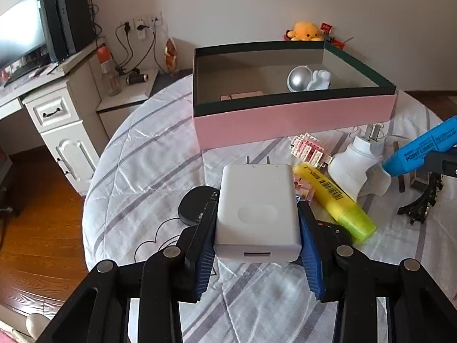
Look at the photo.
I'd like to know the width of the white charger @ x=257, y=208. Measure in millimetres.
About 37 mm, judging by the image.

